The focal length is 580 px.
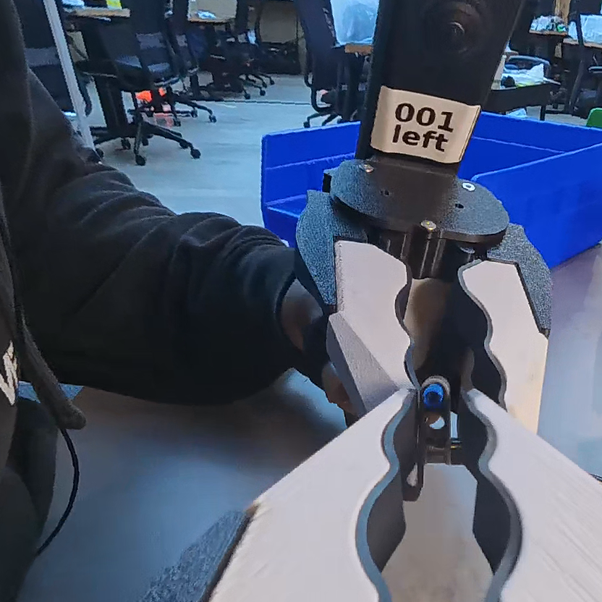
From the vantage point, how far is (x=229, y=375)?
37.2cm

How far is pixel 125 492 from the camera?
28.9cm

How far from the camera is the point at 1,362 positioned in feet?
0.876

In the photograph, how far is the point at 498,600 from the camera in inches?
2.64

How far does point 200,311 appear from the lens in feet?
1.199
